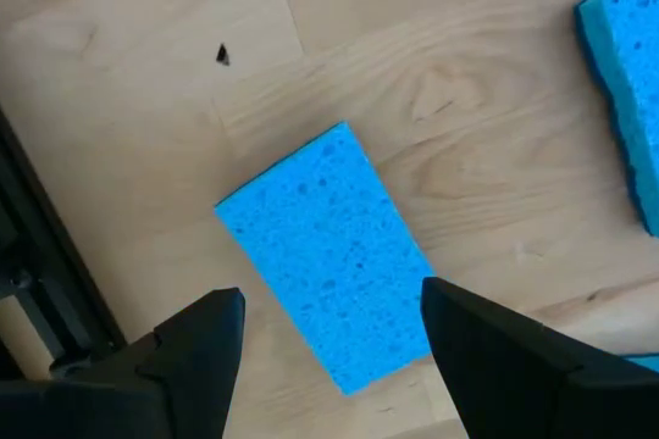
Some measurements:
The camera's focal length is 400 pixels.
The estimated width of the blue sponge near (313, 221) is 2.4 inches.
